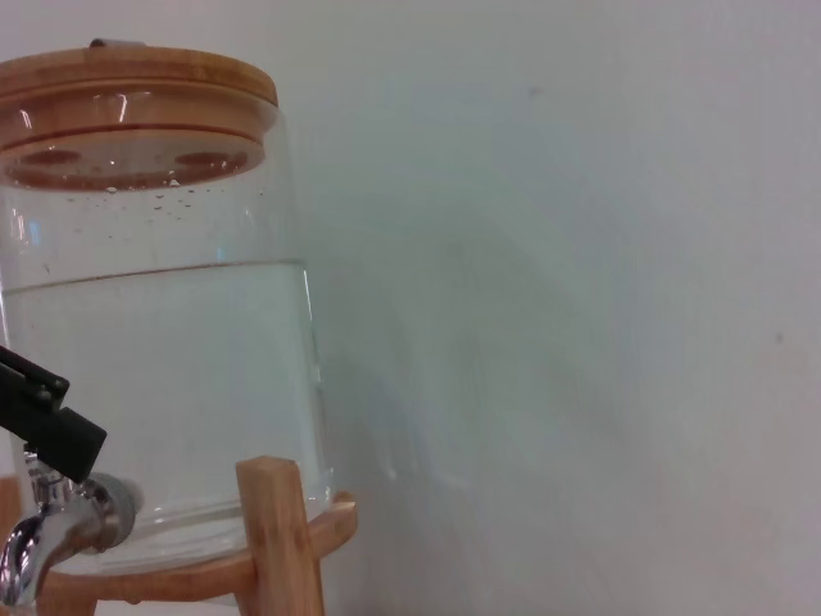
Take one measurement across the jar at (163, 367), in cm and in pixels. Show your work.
True size ≈ 21.9 cm
Endpoints: (117, 47), (192, 561)
Apparent size = sqrt((192 - 117)^2 + (561 - 47)^2) = 519 px
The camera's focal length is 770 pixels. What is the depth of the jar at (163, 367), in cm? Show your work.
Distance = focal length * true size / apparent size = 770 * 21.9 / 519 = 32.5 cm
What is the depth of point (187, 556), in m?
0.342
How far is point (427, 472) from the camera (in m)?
0.493
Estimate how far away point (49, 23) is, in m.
0.640
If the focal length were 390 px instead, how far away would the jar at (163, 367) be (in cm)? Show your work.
Distance = focal length * true size / apparent size = 390 * 21.9 / 519 = 16.5 cm
